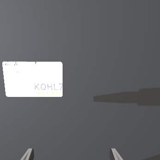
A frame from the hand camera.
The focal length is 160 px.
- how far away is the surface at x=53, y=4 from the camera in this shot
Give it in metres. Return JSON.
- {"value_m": 0.214}
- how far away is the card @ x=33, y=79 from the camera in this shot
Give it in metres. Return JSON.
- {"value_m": 0.239}
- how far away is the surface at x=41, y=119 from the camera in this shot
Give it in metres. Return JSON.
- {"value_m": 0.260}
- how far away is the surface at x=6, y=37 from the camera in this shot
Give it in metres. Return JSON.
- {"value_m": 0.221}
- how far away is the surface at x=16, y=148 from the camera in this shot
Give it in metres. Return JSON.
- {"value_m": 0.272}
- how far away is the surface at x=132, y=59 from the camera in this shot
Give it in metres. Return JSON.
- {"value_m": 0.242}
